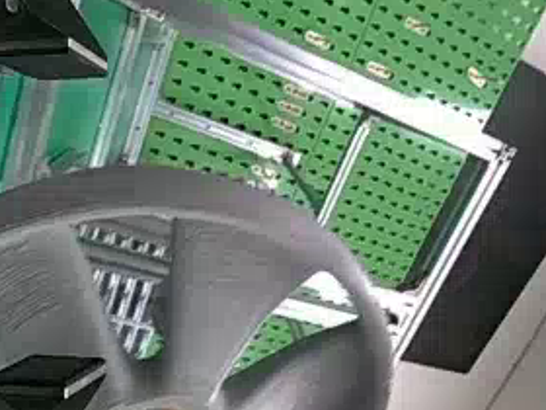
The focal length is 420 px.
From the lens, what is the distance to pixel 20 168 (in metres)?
0.359

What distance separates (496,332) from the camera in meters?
1.749

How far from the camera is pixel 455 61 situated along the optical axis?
4.045ft

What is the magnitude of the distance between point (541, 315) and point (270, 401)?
1946mm

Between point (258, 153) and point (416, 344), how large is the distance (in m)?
1.081

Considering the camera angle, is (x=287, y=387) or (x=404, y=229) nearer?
(x=287, y=387)

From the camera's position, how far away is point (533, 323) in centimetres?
177.4

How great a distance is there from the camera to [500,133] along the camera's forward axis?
1.408 meters

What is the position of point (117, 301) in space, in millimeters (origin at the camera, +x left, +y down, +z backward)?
(414, 260, -1151)

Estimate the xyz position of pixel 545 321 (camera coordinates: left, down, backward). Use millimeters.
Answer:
(-1221, 520, -1784)

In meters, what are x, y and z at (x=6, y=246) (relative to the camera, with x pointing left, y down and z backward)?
(0.116, 0.018, -0.190)

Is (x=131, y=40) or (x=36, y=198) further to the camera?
(x=131, y=40)

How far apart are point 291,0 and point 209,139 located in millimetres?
428

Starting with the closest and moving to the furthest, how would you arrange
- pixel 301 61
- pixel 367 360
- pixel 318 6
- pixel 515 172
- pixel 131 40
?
pixel 367 360 < pixel 301 61 < pixel 131 40 < pixel 318 6 < pixel 515 172

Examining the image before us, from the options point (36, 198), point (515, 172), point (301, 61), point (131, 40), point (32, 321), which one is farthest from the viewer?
point (515, 172)

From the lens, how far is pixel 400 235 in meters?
1.397

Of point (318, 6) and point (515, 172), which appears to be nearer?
point (318, 6)

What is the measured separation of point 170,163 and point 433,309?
45.70 inches

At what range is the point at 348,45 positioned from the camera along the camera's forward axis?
1175mm

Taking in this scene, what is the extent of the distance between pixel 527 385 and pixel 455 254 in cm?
180.7

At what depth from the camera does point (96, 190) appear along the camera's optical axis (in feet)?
0.593

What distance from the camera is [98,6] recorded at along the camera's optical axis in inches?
21.17

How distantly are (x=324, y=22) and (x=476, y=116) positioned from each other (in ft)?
1.874
